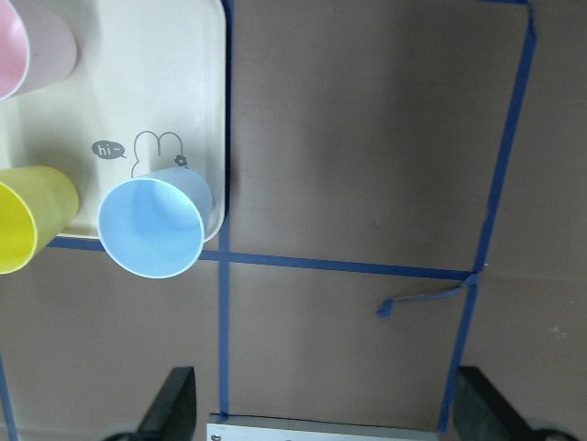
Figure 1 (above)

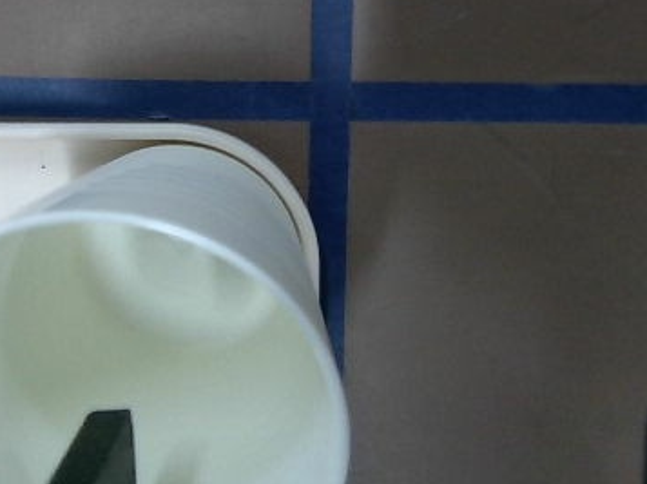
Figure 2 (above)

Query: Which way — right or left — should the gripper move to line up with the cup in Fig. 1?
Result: left
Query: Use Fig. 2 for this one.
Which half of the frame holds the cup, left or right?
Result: left
